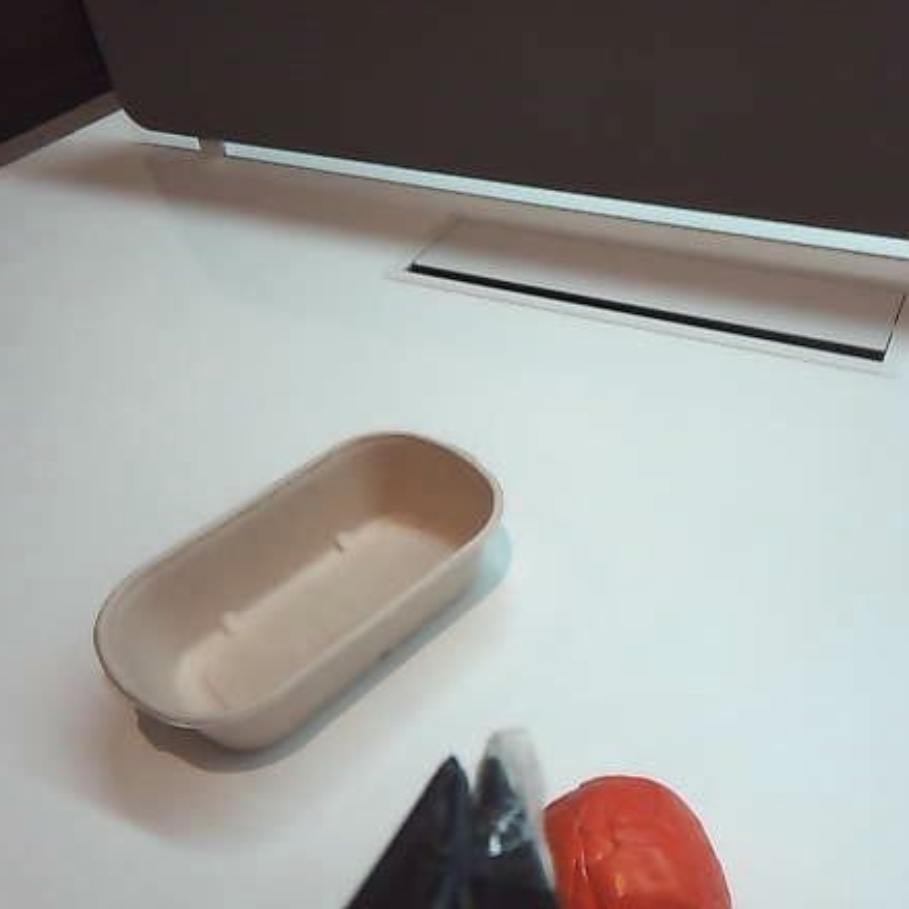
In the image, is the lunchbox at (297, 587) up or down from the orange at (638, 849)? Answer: up
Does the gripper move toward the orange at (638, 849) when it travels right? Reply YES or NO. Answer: YES
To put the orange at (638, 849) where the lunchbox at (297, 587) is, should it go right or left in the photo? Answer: left
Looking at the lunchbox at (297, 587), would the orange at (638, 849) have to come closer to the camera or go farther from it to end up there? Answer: farther
